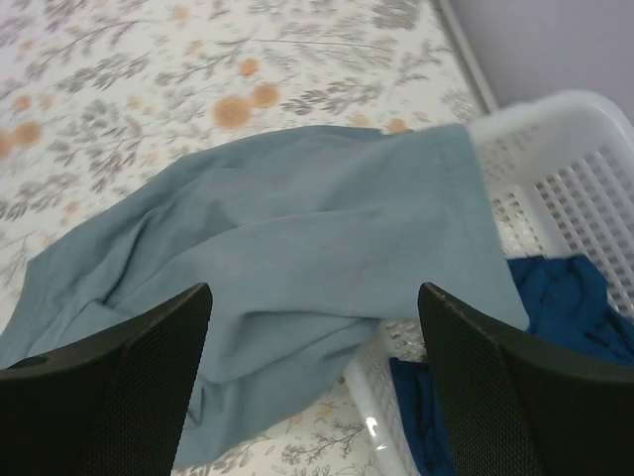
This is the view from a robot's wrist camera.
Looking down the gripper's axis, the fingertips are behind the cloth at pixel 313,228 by 10 centimetres.
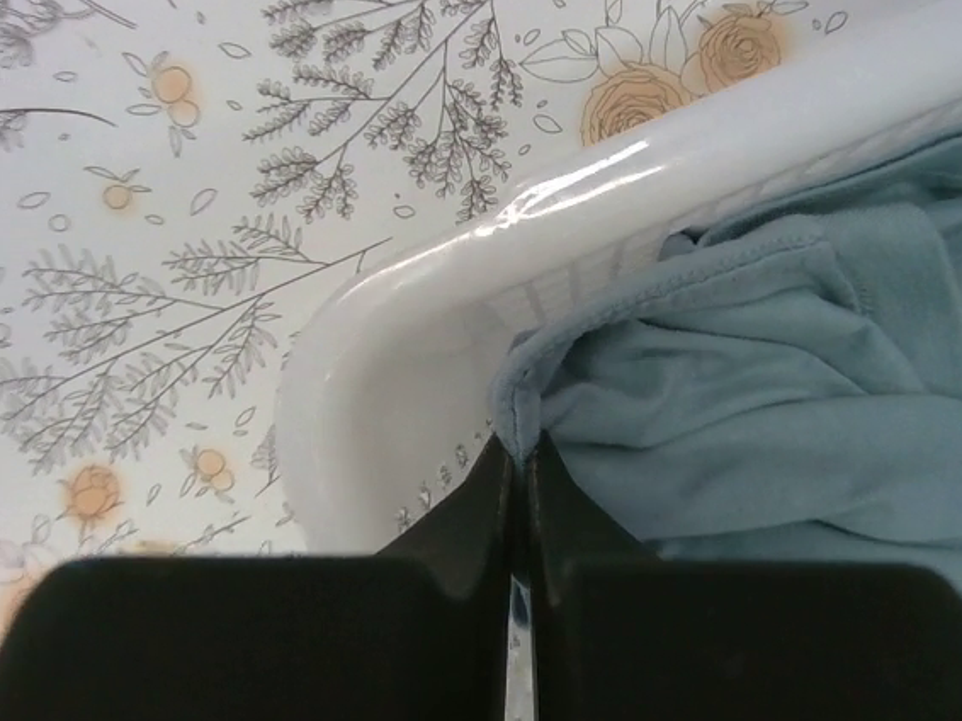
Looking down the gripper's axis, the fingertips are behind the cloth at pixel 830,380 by 3 centimetres.
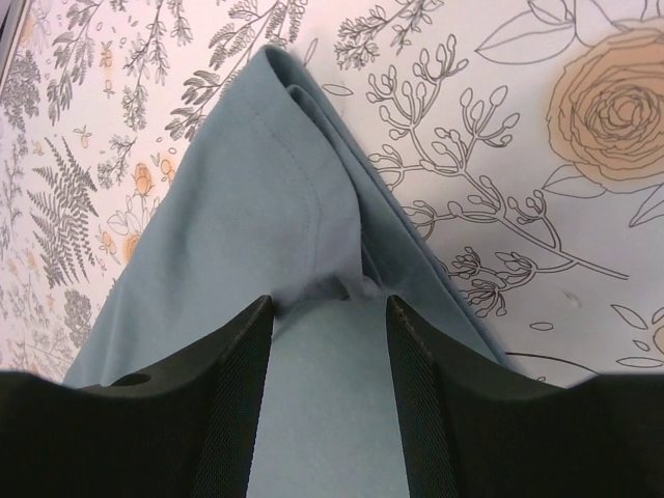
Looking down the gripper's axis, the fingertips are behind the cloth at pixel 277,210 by 5 centimetres.
